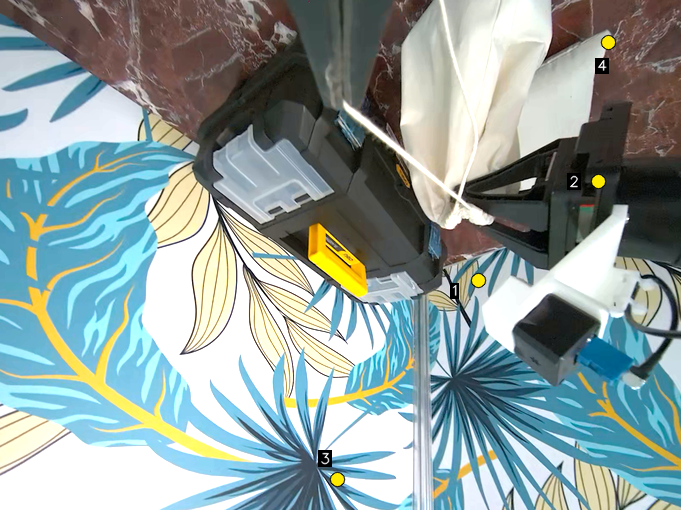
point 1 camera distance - 0.783 m.
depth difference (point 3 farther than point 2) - 0.405 m.
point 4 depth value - 0.316 m.
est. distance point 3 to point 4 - 0.730 m.
